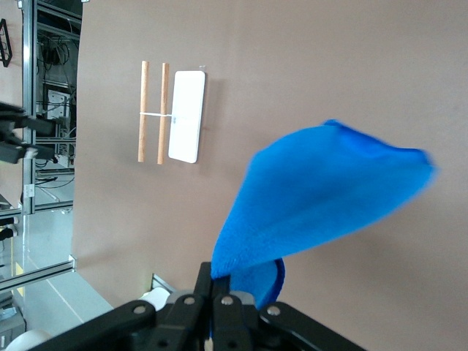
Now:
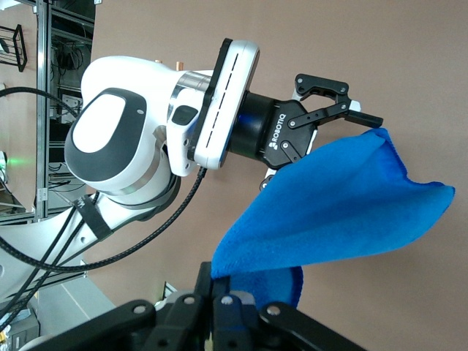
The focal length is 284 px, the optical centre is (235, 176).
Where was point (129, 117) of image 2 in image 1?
moved
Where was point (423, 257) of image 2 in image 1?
[384, 243]
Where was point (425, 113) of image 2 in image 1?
[386, 114]
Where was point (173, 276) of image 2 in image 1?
[161, 266]
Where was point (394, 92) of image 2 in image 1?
[360, 94]
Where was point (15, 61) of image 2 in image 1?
[0, 56]
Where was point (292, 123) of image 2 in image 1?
moved
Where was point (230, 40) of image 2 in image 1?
moved
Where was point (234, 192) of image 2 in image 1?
[218, 186]
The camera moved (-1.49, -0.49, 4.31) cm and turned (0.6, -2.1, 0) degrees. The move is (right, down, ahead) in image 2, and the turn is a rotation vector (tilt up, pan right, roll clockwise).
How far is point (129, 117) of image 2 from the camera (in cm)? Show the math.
Same point in image 1: it moved, so can't triangulate
Depth ≈ 31.0 cm
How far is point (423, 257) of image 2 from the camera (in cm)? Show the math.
Same point in image 1: (384, 243)
Lens distortion: small
Without the rotation = (384, 243) rotated by (-0.6, 2.1, 0) degrees = (398, 248)
Parallax in x = 398 - 423 = -25 px
Pixels from centre = 398 - 235 = 163 px
Depth = (focal length * move right - pixels from centre * move ahead) / parallax = (284 * (-1.49) - 163 * 4.31) / (-25) = (-423.16 - 702.53) / (-25) = -1125.69 / (-25) = 45.0 cm
